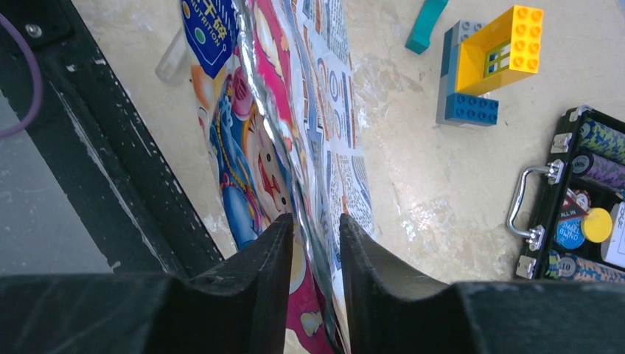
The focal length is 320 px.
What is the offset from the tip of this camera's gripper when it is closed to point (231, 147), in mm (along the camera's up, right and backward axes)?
(51, -61, -86)

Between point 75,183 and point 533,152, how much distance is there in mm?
608

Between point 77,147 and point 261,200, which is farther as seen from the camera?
point 77,147

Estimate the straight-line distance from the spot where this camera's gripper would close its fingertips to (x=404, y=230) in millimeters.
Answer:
313

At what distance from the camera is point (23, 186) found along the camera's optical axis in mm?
352

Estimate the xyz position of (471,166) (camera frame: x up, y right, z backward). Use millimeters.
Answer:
(22, 217, -452)

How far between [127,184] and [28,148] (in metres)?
0.109

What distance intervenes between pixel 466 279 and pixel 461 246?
0.160ft

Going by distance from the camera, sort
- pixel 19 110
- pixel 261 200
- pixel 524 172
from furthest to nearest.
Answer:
pixel 524 172 > pixel 19 110 > pixel 261 200

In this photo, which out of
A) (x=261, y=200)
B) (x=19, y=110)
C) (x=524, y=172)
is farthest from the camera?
(x=524, y=172)

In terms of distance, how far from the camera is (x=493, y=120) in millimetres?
408

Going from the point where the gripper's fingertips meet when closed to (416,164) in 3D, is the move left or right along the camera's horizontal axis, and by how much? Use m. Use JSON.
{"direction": "right", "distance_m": 0.135}

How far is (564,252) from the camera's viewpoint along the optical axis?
45.5 cm

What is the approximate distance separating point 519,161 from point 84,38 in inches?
23.28

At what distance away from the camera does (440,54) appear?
443 millimetres

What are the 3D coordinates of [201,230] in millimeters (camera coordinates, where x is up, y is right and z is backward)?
(-60, -143, -390)

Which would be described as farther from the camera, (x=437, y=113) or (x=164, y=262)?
(x=437, y=113)

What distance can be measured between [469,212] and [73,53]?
540 mm

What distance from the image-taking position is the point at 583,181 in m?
0.452

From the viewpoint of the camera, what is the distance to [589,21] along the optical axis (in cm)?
48.6

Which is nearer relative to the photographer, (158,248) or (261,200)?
(261,200)

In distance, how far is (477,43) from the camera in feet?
1.287

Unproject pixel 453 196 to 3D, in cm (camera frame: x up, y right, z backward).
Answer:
(-2.1, 19.0, -44.7)

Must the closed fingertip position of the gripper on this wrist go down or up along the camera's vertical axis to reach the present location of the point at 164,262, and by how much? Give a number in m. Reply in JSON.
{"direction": "down", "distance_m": 0.070}

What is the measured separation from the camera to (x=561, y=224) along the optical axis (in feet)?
1.490

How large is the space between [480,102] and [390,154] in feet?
0.429

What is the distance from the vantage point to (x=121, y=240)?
369 mm
